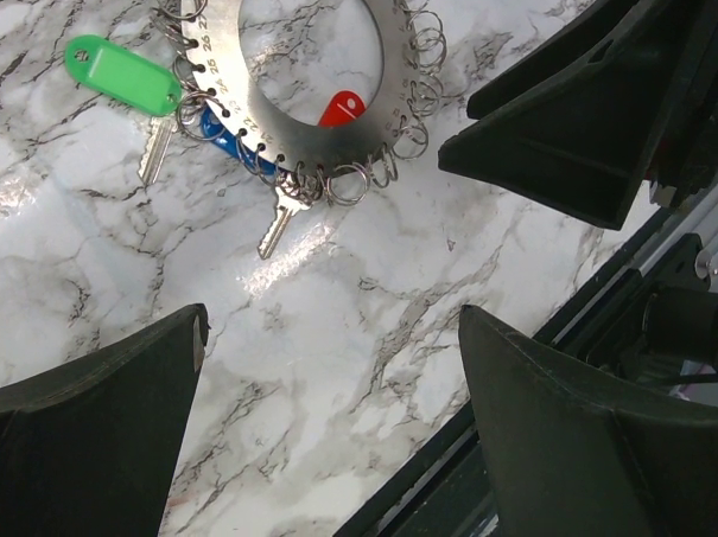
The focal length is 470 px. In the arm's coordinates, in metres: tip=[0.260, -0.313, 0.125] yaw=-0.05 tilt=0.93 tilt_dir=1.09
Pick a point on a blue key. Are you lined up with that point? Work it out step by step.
Blue key: pixel (211, 127)
Spot straight below the gripper: (237, 283)
Offset right in the image: about -0.014 m
Offset up in the image: about 0.078 m
Image right, in the arm's axes = (cos(yaw), sin(yaw)) = (cos(-0.05), sin(-0.05)) = (0.999, -0.050)
Image up, in the arm's axes = (-sin(yaw), cos(yaw)) = (0.050, 0.999)
Move = offset right * image right + offset up * image up = -0.014 * (0.999, -0.050) + 0.078 * (0.050, 0.999) = (-0.010, 0.079) m
Target = tip + move = (0.260, -0.313) + (-0.010, 0.079) = (0.250, -0.234) m
Distance to move = sqrt((-0.010)^2 + 0.079^2) = 0.080 m
Lined up (within 0.02 m)? 0.080 >= 0.02, so no
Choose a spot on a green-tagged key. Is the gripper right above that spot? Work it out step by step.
Green-tagged key: pixel (99, 63)
Spot straight below the gripper: (237, 283)
Offset right in the image: about -0.063 m
Offset up in the image: about 0.102 m
Image right, in the arm's axes = (cos(yaw), sin(yaw)) = (cos(-0.05), sin(-0.05)) = (0.999, -0.050)
Image up, in the arm's axes = (-sin(yaw), cos(yaw)) = (0.050, 0.999)
Move = offset right * image right + offset up * image up = -0.063 * (0.999, -0.050) + 0.102 * (0.050, 0.999) = (-0.058, 0.105) m
Target = tip + move = (0.260, -0.313) + (-0.058, 0.105) = (0.202, -0.208) m
Distance to move = sqrt((-0.058)^2 + 0.105^2) = 0.120 m
Lined up (within 0.02 m)? 0.120 >= 0.02, so no
